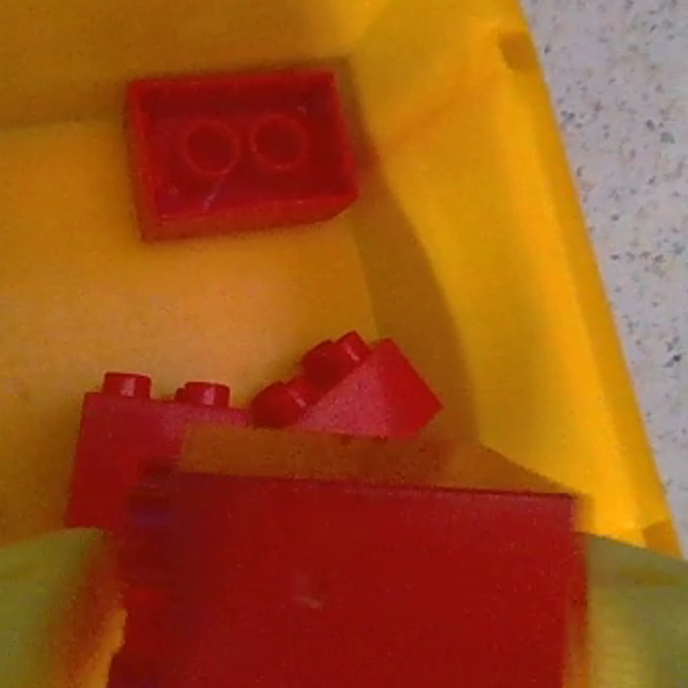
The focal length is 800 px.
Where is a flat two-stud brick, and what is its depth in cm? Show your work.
Pixel: (237, 153)
Opposite edges: (131, 163), (349, 140)
Span in pixels = √((349 − 131)² + (163 − 140)²) = 219 px
Real span ≈ 5.0 cm
Depth = focal length × real span ÷ span in pixels = 800 × 5.0 ÷ 219 = 18.3 cm
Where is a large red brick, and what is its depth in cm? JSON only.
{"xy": [356, 557], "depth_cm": 7.4}
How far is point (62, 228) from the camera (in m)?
0.184
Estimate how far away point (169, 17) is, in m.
0.149
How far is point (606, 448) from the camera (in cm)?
13.4
